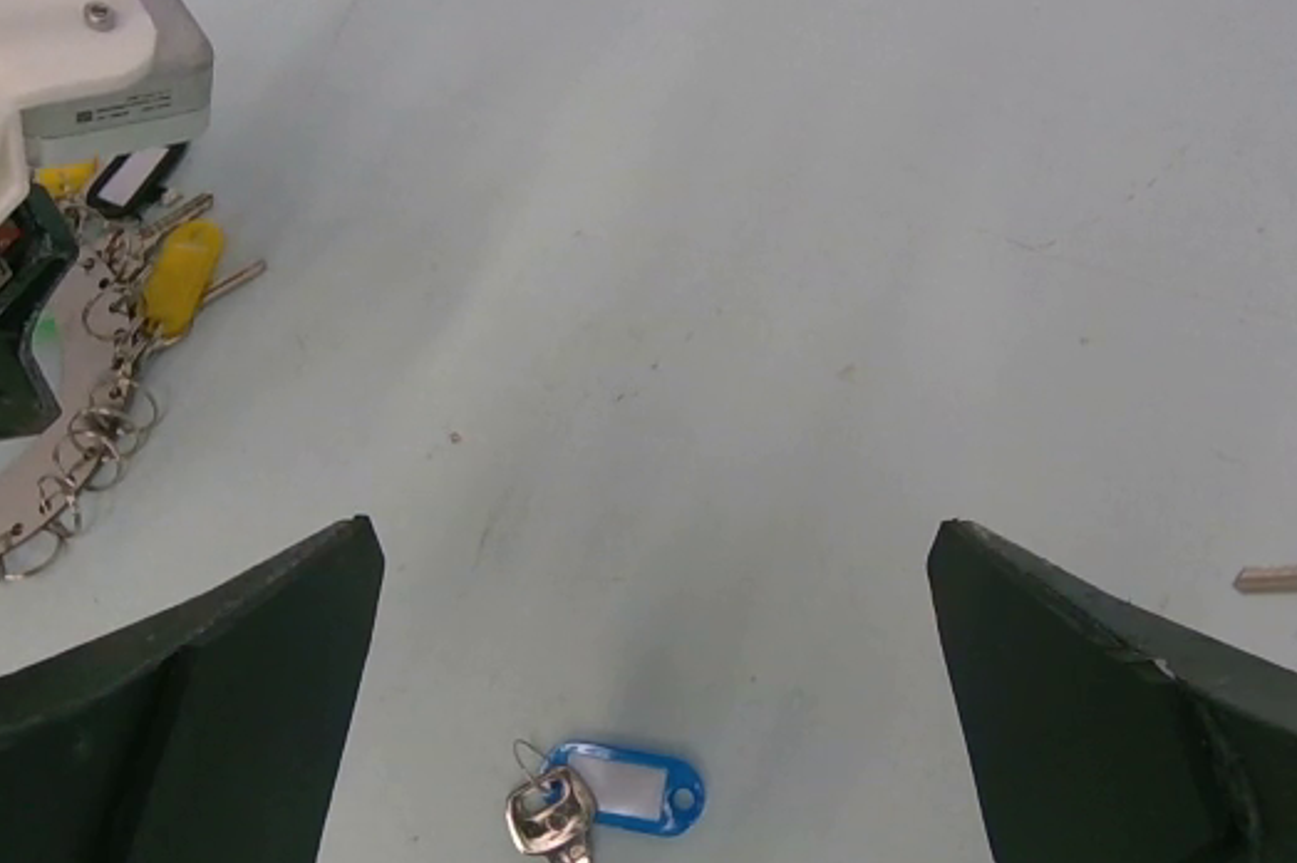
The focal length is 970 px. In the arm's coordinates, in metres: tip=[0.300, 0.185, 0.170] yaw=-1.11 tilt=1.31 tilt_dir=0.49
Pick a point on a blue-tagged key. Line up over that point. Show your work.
Blue-tagged key: pixel (646, 792)
Spot straight below the gripper: (712, 697)
Offset right in the image ≈ -0.020 m
Offset up in the image ≈ -0.027 m
Image right, in the arm's axes = (cos(yaw), sin(yaw)) = (cos(-1.11), sin(-1.11)) = (0.445, -0.896)
Image up, in the arm's axes = (-sin(yaw), cos(yaw)) = (0.896, 0.445)
Move = offset right × image right + offset up × image up = -0.020 × (0.445, -0.896) + (-0.027) × (0.896, 0.445) = (-0.033, 0.006) m
New position = tip + move = (0.300, 0.185) + (-0.033, 0.006) = (0.267, 0.191) m
Length of the move = √((-0.033)² + 0.006²) = 0.034 m
Already lined up (within 0.02 m)? 0.034 ≥ 0.02, so no
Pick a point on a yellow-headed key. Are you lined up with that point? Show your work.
Yellow-headed key: pixel (189, 254)
Spot straight below the gripper: (712, 697)
Offset right in the image ≈ -0.191 m
Offset up in the image ≈ 0.161 m
Image right, in the arm's axes = (cos(yaw), sin(yaw)) = (cos(-1.11), sin(-1.11)) = (0.445, -0.896)
Image up, in the arm's axes = (-sin(yaw), cos(yaw)) = (0.896, 0.445)
Move = offset right × image right + offset up × image up = -0.191 × (0.445, -0.896) + 0.161 × (0.896, 0.445) = (0.059, 0.243) m
New position = tip + move = (0.300, 0.185) + (0.059, 0.243) = (0.359, 0.428) m
Length of the move = √(0.059² + 0.243²) = 0.250 m
Lined up (within 0.02 m)? 0.250 ≥ 0.02, so no
